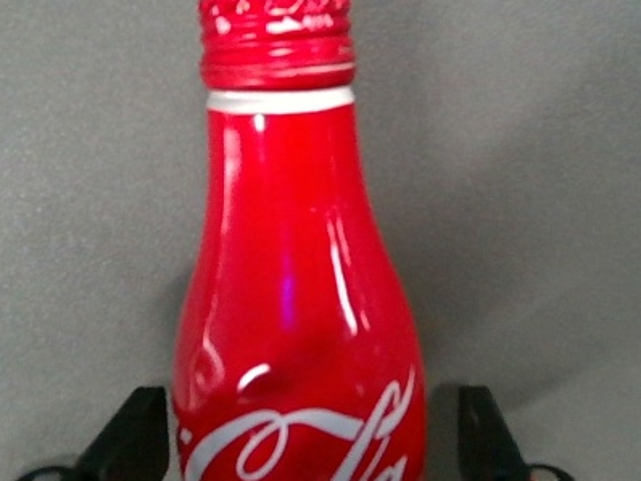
- For the spot at pixel column 471, row 480 and the spot at pixel column 18, row 245, which is farther from the camera?
= spot at pixel column 18, row 245
- closest to cam between the spot at pixel column 533, row 74 and the spot at pixel column 538, row 435?
= spot at pixel column 533, row 74
- How long would a straight line from the spot at pixel column 435, row 333 to the spot at pixel column 538, row 435 be in cm? Just the number.
= 4.2
- What is the true 3D distance from the spot at pixel column 471, row 480 to the spot at pixel column 321, row 118 in cm? Just the number.
= 7.9
- depth of the spot at pixel column 321, row 118
Give it in cm. Just the number.
= 10.6
- Give me the direct distance from the spot at pixel column 533, row 74 to the spot at pixel column 200, row 198. Give it in cm. Just the number.
= 8.2
- Is it more than 29 centimetres from the camera to the spot at pixel column 200, row 198? Write 1 for yes and 0 for no.
= 0
